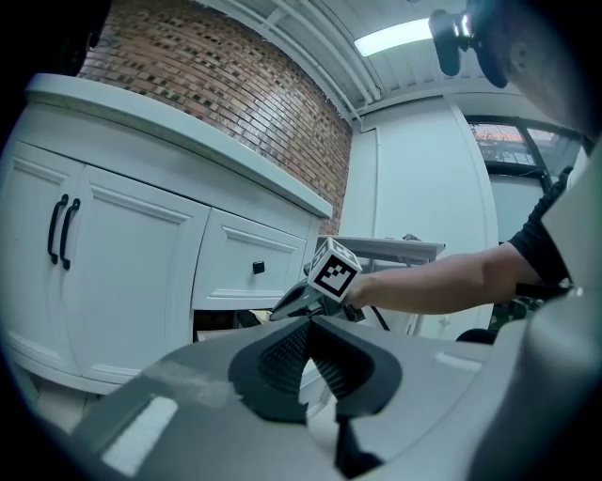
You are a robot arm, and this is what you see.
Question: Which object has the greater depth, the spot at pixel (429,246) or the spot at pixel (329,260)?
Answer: spot at pixel (429,246)

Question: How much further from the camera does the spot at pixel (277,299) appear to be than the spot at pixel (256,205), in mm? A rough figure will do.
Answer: 73

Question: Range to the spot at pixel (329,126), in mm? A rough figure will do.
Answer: 1164

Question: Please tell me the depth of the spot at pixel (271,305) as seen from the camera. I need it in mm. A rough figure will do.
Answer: 391

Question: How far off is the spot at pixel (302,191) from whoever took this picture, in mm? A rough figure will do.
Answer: 384

